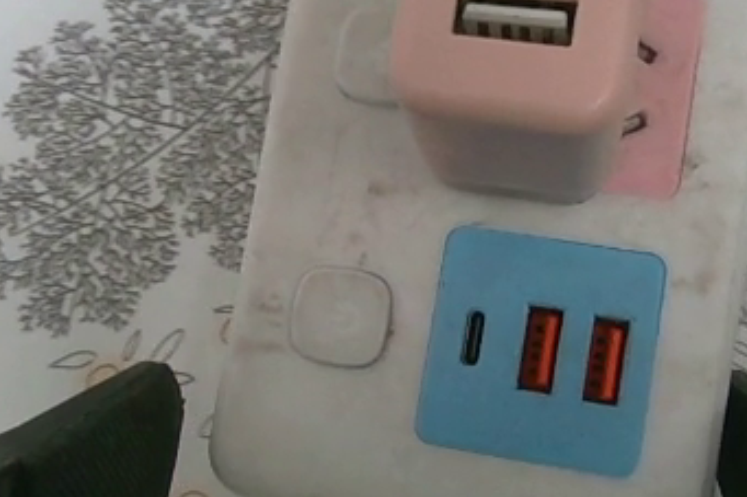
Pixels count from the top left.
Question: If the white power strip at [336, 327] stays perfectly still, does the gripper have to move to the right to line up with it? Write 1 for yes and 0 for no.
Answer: 0

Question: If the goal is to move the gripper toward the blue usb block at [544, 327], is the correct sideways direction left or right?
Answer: right

